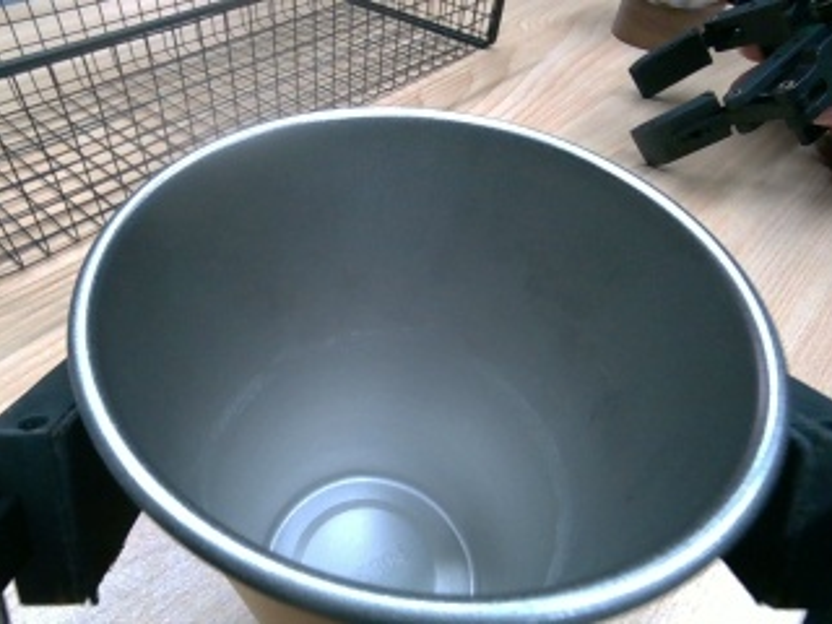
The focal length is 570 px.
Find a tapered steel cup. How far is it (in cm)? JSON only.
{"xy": [427, 378], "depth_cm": 12.2}
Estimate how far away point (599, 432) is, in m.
0.088
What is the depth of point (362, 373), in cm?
12.5
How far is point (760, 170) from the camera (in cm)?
29.8
